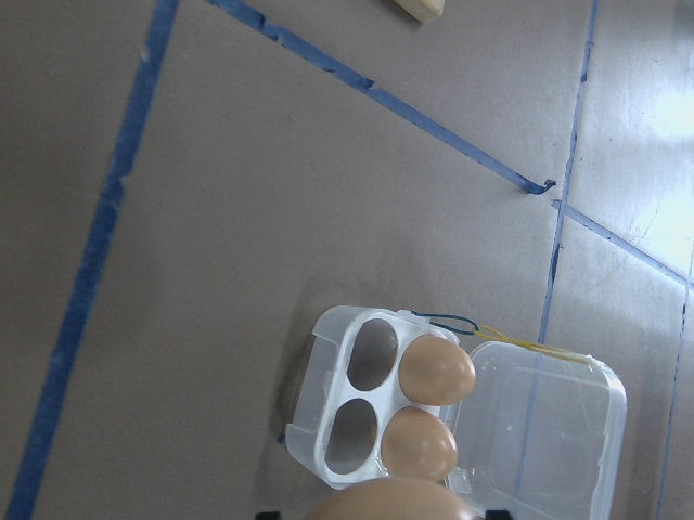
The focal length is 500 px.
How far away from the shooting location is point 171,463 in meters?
0.249

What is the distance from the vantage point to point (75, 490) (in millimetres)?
221

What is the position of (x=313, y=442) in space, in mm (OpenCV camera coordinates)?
(-18, 97, 272)

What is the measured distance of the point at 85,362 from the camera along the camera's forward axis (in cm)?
22.2

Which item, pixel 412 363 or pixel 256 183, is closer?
pixel 256 183

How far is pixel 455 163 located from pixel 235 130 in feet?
0.607

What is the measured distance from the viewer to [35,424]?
0.210m

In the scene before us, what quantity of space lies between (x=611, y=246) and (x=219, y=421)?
1.598 feet

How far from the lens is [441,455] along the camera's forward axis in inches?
11.90

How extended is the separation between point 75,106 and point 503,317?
0.353 meters

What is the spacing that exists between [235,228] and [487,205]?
228mm

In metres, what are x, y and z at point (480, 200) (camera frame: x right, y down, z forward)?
(0.108, -0.050, 0.407)

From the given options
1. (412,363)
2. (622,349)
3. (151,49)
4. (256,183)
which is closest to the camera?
(151,49)

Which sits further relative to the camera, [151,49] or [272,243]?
[272,243]

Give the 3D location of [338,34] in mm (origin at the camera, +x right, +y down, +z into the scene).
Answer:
(-5, -139, 305)

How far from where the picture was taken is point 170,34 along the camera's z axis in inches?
9.43

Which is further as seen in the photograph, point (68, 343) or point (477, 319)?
point (477, 319)

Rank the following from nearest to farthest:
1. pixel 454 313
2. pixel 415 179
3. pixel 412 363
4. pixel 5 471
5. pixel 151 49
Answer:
pixel 5 471, pixel 151 49, pixel 412 363, pixel 415 179, pixel 454 313

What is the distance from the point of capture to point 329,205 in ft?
1.005

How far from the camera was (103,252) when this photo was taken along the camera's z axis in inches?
8.85

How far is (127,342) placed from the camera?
23.4 cm

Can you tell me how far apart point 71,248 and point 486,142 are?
313mm

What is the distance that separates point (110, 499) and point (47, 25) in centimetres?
20.9
